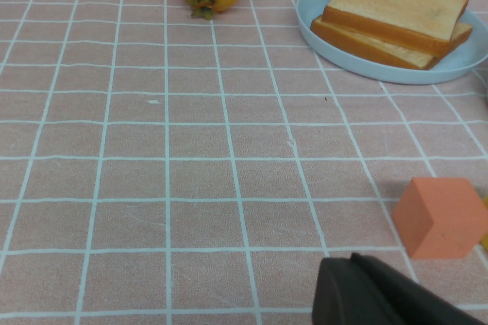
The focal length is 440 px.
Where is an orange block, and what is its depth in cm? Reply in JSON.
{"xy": [435, 219], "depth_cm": 24.5}
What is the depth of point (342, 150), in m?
0.331
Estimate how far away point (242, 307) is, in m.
0.240
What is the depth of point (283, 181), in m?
0.306
